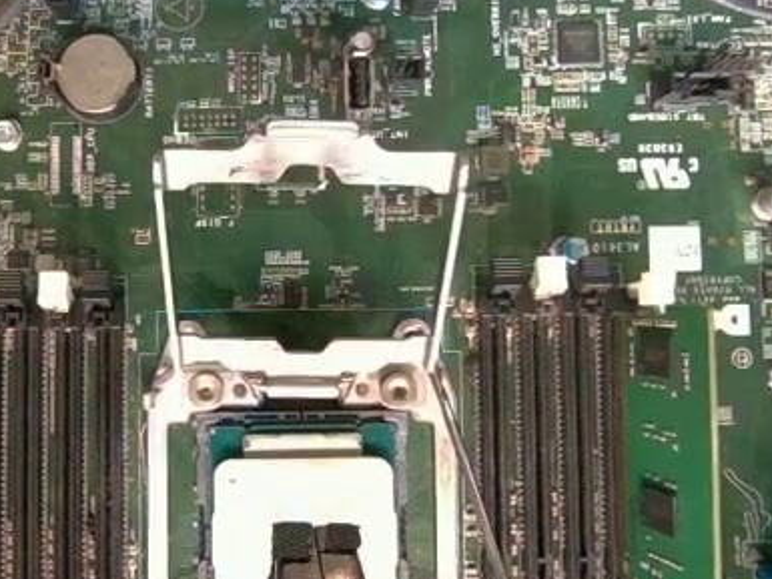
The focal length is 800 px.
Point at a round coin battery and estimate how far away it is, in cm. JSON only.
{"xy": [99, 73], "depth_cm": 19.8}
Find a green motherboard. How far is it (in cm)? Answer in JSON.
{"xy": [317, 221], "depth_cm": 20.1}
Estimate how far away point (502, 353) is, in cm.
19.5
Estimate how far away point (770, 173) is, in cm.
20.0
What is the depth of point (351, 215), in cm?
20.1
